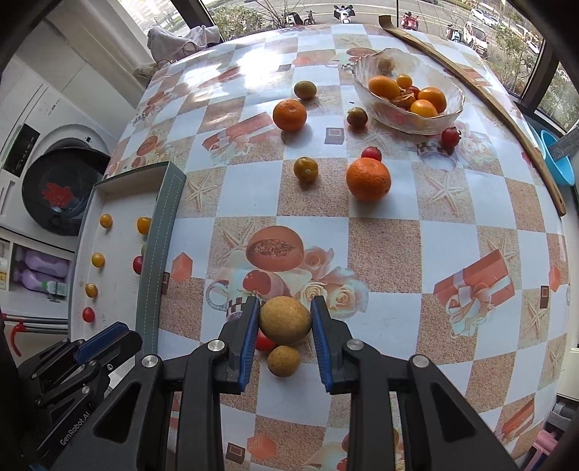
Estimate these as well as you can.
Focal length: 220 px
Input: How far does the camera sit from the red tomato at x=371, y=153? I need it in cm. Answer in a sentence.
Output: In this image, the depth of the red tomato at x=371, y=153 is roughly 17.8 cm.
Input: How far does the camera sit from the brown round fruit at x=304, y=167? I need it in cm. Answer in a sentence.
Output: In this image, the depth of the brown round fruit at x=304, y=167 is roughly 18.7 cm.
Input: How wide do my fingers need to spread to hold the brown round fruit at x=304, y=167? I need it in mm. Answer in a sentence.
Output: The width of the brown round fruit at x=304, y=167 is 22 mm.
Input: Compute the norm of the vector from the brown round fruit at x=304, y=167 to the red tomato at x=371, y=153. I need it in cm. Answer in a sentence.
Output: The red tomato at x=371, y=153 lies at a distance from the brown round fruit at x=304, y=167 of about 6.4 cm.
